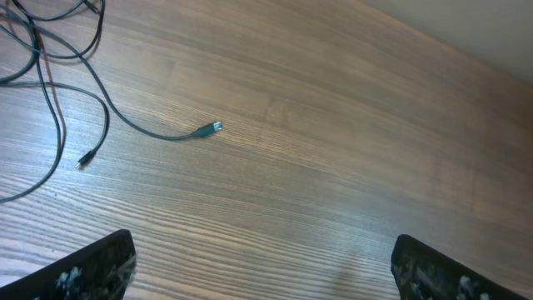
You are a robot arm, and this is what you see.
1. How far apart sideways are the gripper tips and the small plug at column 211, row 128, and in what direction?
Left by 8.4 cm
2. tcp to the small plug at column 211, row 128 along the approach axis, how far
31.6 cm
